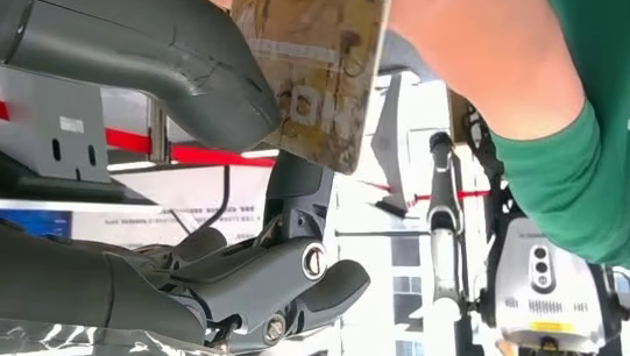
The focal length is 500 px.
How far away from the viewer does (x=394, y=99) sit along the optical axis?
11.228 feet

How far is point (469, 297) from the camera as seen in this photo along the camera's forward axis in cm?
171.9

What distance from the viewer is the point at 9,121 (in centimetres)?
100.6

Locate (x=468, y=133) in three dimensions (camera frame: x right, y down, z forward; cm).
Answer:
(54.8, -16.4, 187.5)

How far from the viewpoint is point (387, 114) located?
134.95 inches

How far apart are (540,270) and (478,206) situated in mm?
333

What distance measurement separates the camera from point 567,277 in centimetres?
153.4

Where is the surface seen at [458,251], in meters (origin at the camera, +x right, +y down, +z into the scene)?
(0.468, 0.244, 1.732)

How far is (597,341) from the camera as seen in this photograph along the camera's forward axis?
151.8 cm

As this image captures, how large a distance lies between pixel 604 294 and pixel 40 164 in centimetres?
153.6

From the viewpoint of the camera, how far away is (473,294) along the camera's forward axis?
1728 millimetres

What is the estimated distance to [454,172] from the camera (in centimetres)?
185.1

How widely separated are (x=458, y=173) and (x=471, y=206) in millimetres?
124

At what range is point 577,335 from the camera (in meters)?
1.529

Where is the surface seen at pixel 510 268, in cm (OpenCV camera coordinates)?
(57.8, 26.8, 157.8)

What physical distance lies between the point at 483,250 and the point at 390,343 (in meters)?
2.752

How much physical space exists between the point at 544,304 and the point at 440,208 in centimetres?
41.5
